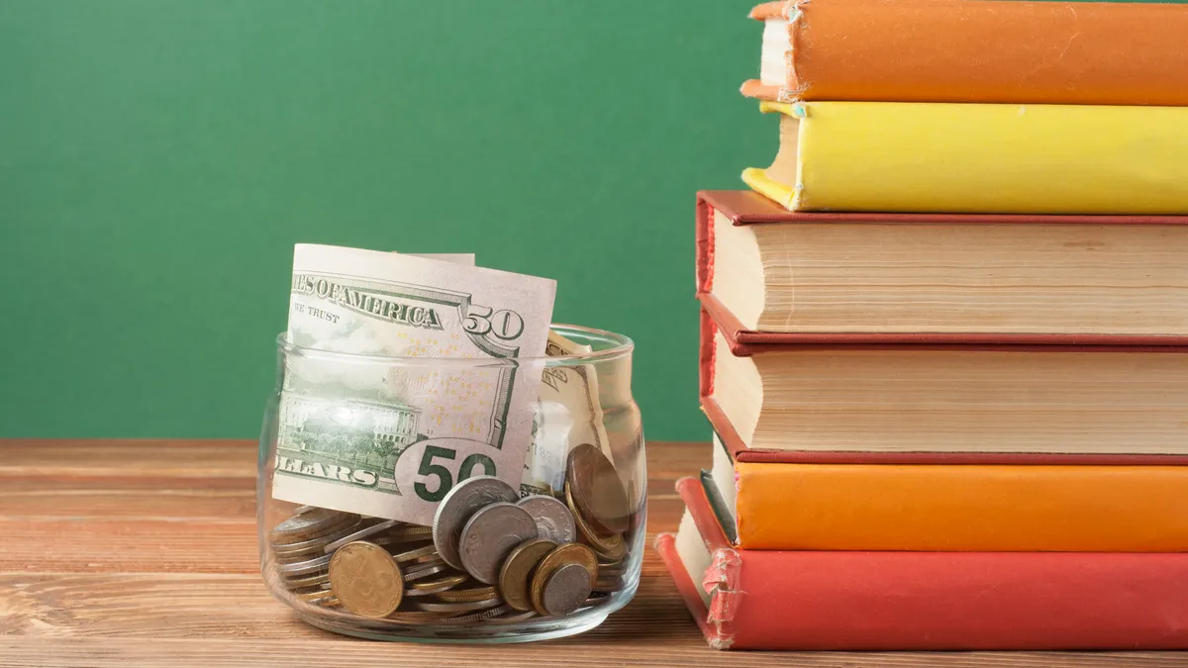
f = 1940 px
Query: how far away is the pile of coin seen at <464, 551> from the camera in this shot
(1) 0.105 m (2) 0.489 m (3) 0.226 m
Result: 2
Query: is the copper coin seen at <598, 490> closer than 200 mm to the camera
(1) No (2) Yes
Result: 1
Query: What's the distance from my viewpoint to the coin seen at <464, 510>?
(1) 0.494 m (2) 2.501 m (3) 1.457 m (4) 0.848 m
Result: 1
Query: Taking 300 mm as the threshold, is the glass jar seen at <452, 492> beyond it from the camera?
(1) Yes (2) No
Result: 1
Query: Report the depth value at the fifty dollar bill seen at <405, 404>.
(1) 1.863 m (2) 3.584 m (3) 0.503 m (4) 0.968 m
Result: 3
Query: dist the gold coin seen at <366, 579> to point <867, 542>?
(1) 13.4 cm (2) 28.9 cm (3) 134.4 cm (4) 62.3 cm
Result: 1
